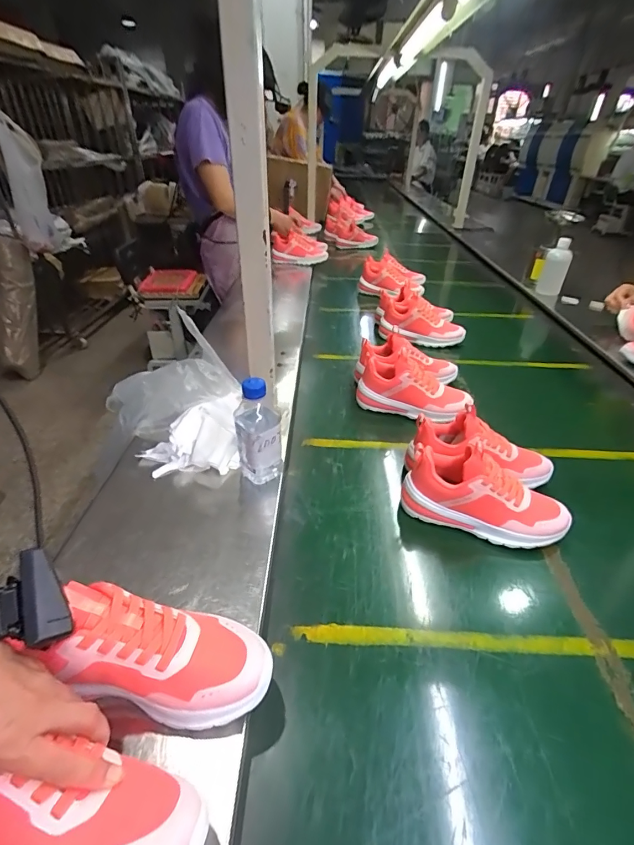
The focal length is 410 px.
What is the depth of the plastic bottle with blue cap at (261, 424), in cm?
59.0
